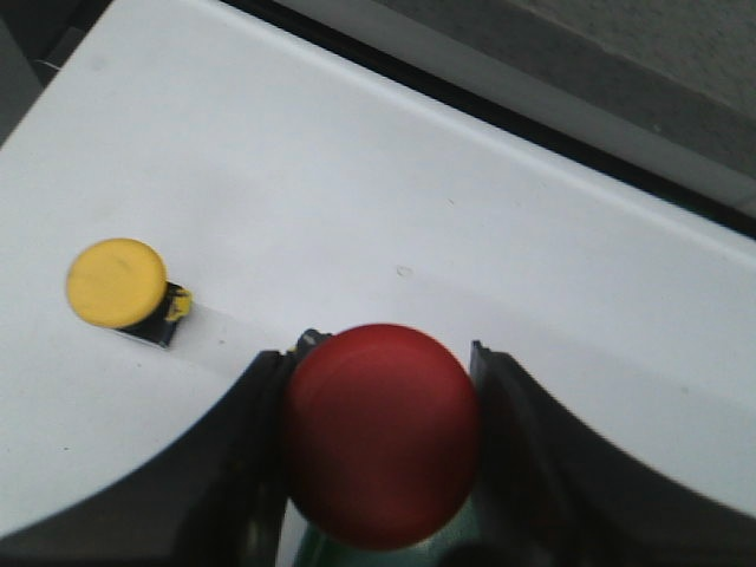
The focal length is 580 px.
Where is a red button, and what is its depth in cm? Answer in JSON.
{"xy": [382, 424], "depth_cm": 10.3}
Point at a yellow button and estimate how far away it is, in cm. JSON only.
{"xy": [116, 284], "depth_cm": 23.2}
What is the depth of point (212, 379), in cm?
29.8
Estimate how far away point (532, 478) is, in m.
0.09
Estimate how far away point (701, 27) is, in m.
0.30
